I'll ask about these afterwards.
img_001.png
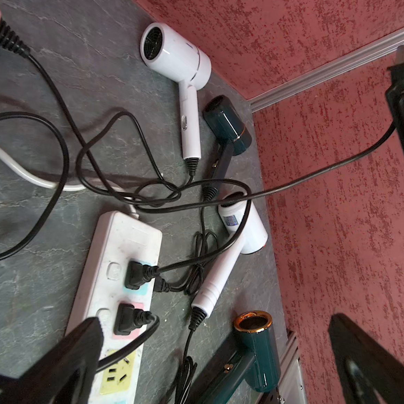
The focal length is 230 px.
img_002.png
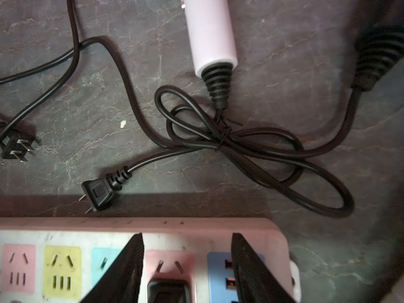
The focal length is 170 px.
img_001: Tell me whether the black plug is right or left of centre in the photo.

left

